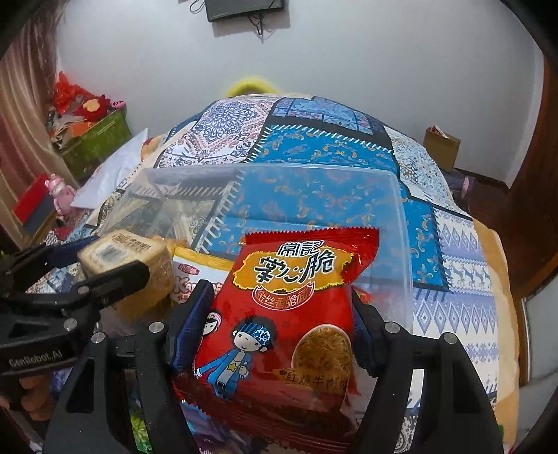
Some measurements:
Q1. Say the depth of pixel (154, 220).
(1) 269 mm (2) 558 mm
A1. 1

Q2. Distance of pixel (329, 343) from the lens?
(1) 203 mm (2) 74 mm (3) 122 mm (4) 337 mm
A2. 2

Q3. In the actual world, pixel (344, 247) is how far from pixel (136, 133)?
(1) 1814 mm (2) 934 mm
A3. 1

